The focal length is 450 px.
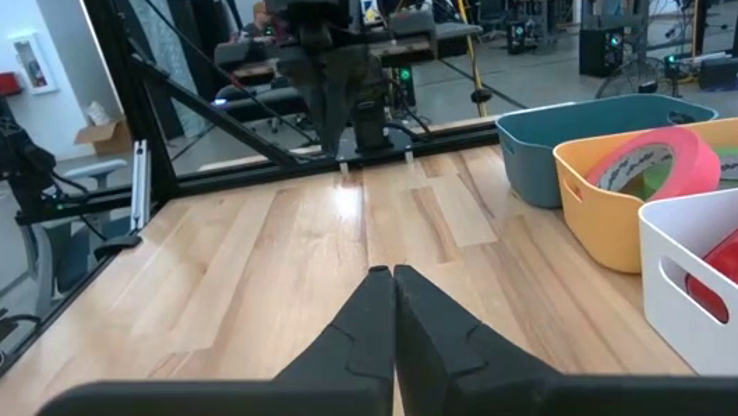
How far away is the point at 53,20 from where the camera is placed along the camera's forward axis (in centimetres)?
360.0

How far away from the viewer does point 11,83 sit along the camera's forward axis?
3.602 m

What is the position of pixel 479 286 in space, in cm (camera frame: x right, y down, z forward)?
(9.6, 6.9, 40.1)

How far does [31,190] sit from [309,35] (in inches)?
26.14

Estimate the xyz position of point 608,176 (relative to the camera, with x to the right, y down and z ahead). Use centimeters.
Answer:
(23.0, -3.0, 44.1)

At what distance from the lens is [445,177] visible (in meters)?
0.647

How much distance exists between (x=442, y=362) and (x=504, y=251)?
15.64 inches

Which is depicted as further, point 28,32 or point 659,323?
point 28,32

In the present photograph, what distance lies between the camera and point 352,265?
468mm

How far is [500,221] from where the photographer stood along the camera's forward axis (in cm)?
50.3

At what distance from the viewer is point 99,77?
3.900m

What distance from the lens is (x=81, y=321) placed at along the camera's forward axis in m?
0.452

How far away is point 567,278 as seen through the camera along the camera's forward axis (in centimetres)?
39.0

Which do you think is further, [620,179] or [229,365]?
[620,179]

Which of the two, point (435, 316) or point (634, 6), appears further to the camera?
point (634, 6)

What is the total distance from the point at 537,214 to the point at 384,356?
47.4 cm

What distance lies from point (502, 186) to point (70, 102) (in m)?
4.279
